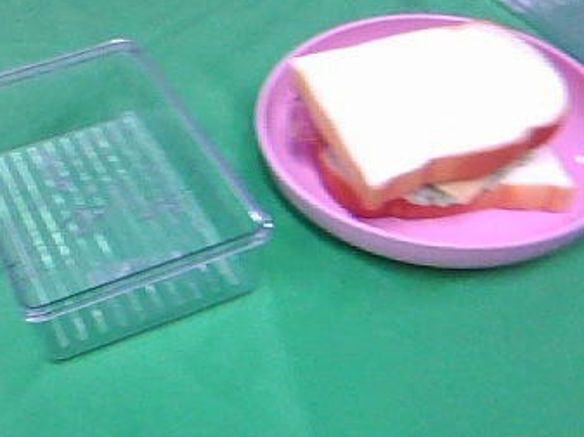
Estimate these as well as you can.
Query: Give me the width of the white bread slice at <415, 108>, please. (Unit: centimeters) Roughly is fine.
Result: Just about 14 cm.
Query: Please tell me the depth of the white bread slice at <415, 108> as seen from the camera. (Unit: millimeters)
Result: The depth is 475 mm.
